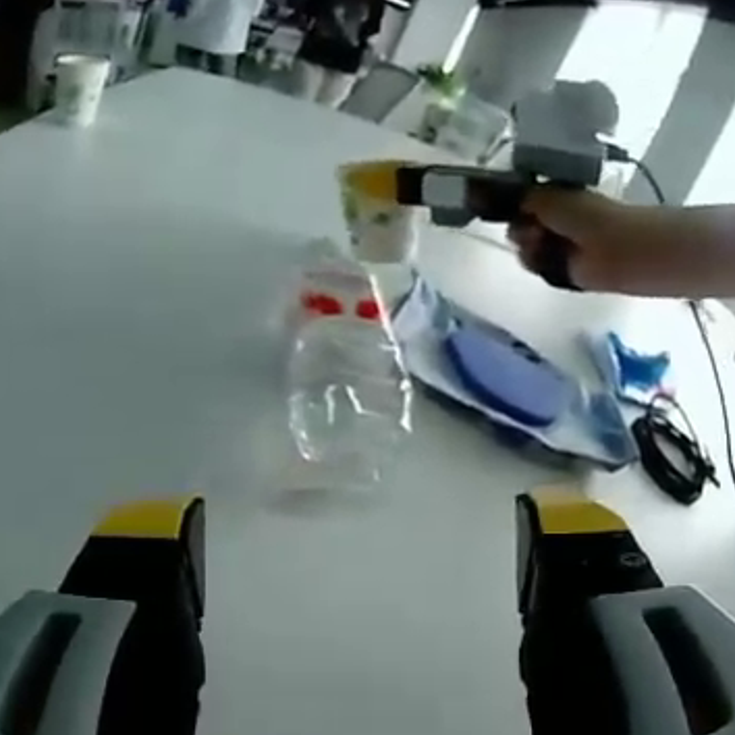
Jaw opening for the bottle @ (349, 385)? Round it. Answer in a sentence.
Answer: Side to side, the width of the bottle @ (349, 385) is about 6 centimeters.
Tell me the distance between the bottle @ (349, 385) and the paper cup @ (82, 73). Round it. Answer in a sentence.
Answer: As the crow flies, the bottle @ (349, 385) to the paper cup @ (82, 73) is 48 centimeters.
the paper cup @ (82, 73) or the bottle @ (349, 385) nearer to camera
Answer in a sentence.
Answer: Between the paper cup @ (82, 73) and the bottle @ (349, 385), the one closer to the camera is the bottle.
